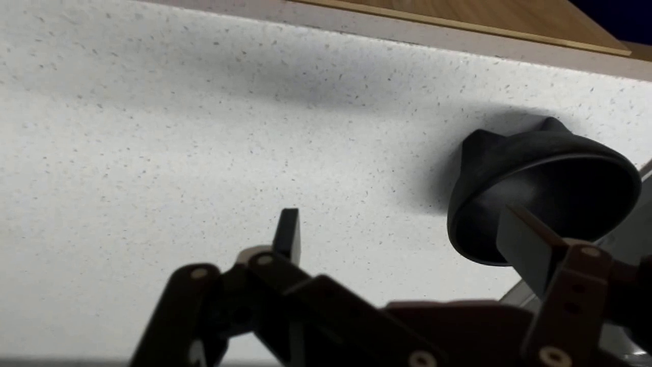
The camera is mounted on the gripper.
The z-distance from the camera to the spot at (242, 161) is 29.1 centimeters.
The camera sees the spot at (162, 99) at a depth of 24.7 centimeters.
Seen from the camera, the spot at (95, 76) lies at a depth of 23.3 centimeters.
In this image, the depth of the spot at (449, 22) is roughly 26.4 centimeters.
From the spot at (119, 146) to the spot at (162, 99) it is 5.9 centimeters.
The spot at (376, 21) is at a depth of 24.0 centimeters.
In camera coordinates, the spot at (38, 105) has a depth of 24.7 centimeters.
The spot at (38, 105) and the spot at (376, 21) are 22.9 centimeters apart.
